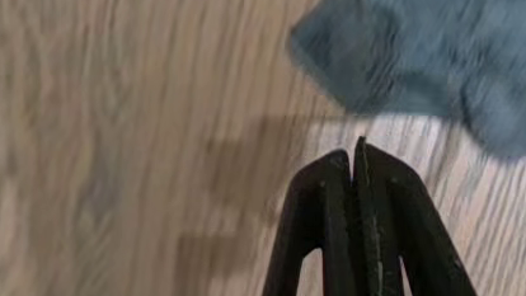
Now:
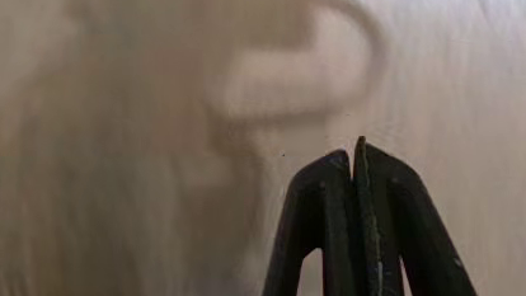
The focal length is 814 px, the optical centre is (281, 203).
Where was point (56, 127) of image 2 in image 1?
out of view
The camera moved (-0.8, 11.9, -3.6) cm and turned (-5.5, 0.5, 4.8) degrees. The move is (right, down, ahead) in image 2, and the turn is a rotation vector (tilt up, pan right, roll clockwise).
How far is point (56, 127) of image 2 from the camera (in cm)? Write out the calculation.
Match in image 1: out of view, so can't triangulate
Depth ≈ 46.6 cm
